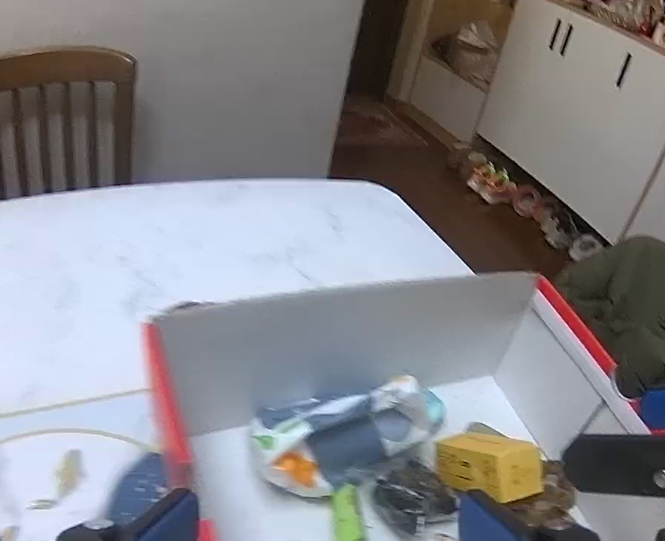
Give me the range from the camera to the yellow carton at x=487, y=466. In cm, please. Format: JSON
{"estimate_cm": 30.6}
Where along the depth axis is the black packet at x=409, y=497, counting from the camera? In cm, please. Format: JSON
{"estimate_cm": 30.4}
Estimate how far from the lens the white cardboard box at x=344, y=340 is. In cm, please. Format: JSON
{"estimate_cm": 35.4}
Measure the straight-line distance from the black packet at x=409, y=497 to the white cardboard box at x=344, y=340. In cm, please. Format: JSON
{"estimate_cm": 10.9}
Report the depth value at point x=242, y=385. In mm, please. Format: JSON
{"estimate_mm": 339}
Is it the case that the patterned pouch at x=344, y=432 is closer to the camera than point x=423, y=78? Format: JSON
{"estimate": true}
